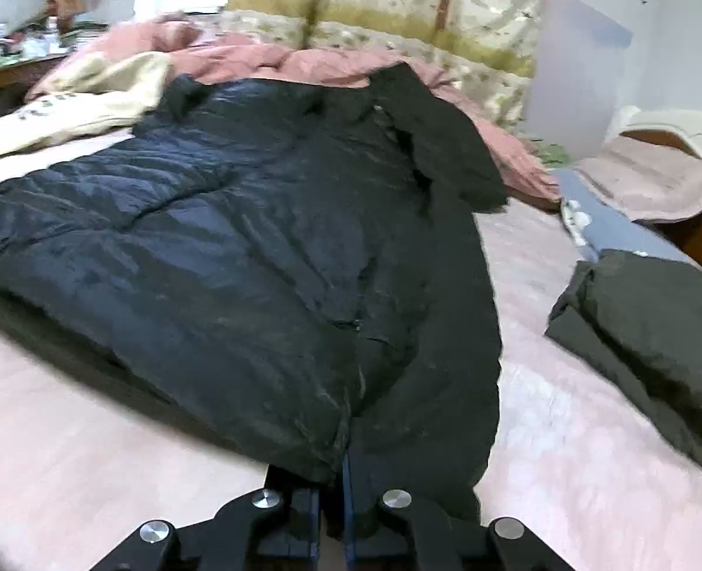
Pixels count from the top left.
> What's the depth of the surface at (264, 338) in this frame, in mm? Just the number.
172
> When you look at this photo, can you tell me which of the two, the surface at (557, 144) or the surface at (264, 508), is positioned farther away from the camera that took it?
surface at (557, 144)
> What's the camera's distance to the surface at (180, 65), in mm? Just the number.
696
> Distance of the surface at (512, 130) from the lens, in mm? Just the number.
1254
> What's the additional depth of the surface at (164, 44) compared with the surface at (436, 544), in mm? Just the number.
625
> distance from the surface at (557, 144) to the surface at (436, 544), in mm? Just the number.
1590
